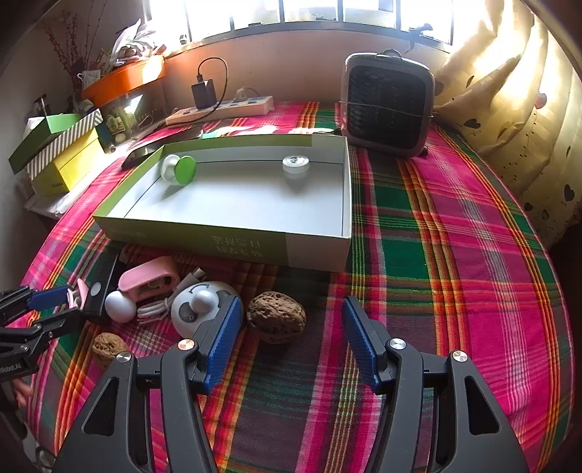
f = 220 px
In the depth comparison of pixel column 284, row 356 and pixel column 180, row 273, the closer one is pixel column 284, row 356.
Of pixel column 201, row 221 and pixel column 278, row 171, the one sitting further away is pixel column 278, row 171.
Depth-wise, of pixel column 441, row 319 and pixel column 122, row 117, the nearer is pixel column 441, row 319.
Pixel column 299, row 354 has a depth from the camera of twelve centimetres.
